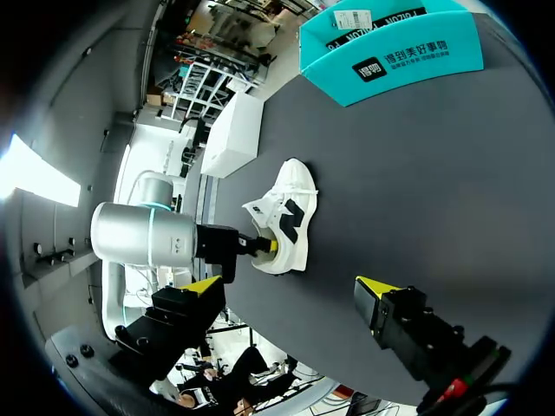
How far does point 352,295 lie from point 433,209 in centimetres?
22.7

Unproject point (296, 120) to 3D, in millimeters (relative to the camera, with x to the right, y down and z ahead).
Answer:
(21, -301, 538)

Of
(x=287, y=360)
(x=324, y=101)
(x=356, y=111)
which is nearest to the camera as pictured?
(x=356, y=111)

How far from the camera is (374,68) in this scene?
245mm

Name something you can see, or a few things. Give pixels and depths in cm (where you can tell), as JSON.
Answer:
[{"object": "shoe", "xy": [295, 213], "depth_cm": 41.5}, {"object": "shoebox", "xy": [390, 52]}]

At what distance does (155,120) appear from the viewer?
3.52 meters

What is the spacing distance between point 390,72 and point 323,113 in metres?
0.24

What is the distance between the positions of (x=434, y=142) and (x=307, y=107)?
1.315ft

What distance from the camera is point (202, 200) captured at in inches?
53.41

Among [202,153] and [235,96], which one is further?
[202,153]

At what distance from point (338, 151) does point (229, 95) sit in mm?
4584

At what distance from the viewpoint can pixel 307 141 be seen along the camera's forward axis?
484 mm

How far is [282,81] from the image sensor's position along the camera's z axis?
221.0cm

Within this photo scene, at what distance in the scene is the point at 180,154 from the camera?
4.00 m

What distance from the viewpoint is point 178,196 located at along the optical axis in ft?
11.29

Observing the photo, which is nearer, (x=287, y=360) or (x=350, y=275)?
(x=350, y=275)

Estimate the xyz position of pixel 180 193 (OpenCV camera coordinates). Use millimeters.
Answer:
(-2523, -456, 3663)

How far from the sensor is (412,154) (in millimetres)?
266
